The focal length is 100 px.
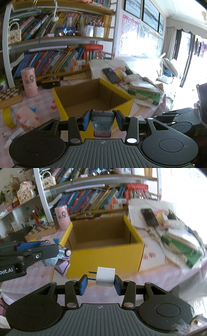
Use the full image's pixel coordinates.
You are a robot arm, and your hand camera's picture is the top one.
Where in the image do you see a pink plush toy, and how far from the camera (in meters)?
[27,117], 0.261 meters

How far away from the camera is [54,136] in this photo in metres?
0.060

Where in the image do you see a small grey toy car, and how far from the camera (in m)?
(101, 122), 0.139 m

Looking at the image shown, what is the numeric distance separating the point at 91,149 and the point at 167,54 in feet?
13.118

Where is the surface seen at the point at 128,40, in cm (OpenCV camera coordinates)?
(40.8, -81.8, 146.5)

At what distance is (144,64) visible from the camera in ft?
6.024

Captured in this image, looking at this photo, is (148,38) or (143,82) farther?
(148,38)

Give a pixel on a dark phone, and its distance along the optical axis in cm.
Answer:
(111,75), 70.0 cm

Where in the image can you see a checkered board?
[10,95]

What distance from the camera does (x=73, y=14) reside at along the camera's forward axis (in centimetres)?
57.9

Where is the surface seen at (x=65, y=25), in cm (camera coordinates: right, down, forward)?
(-30.0, -49.5, 58.9)

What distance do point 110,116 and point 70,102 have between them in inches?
13.34

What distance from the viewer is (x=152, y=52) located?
7.545 ft

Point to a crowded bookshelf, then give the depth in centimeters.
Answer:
[52, 60], 65.7 centimeters

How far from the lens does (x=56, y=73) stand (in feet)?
2.303

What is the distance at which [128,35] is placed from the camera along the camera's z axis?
1421 millimetres

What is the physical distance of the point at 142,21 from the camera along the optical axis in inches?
58.17

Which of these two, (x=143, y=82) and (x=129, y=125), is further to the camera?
(x=143, y=82)

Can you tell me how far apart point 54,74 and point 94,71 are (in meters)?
0.316

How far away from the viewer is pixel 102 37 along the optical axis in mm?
790

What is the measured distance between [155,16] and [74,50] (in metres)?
2.408

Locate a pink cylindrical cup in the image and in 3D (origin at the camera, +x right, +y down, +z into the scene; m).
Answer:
(29,82), at (-0.411, -0.034, 0.416)

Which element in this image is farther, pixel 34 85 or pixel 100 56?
pixel 100 56
